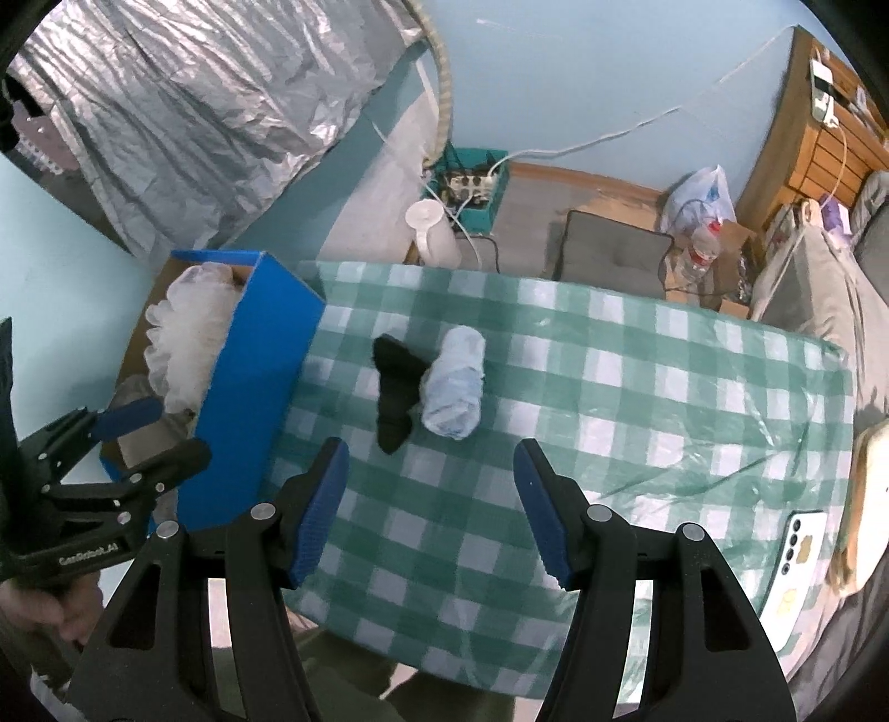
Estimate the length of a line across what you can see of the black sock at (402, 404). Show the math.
True size ~ 8.5 cm
Edges: (399, 341), (404, 441)
Size in the image = sqrt((404 - 399)**2 + (441 - 341)**2) = 100 px
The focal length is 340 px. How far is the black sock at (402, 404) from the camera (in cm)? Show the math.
Distance from the camera = focal length * true size / size in the image = 340 * 8.5 / 100 = 28.9 cm
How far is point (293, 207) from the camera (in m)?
0.67
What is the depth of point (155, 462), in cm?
12.0
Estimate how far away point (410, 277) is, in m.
0.35
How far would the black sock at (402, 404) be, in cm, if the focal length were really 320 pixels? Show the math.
Distance from the camera = focal length * true size / size in the image = 320 * 8.5 / 100 = 27.2 cm
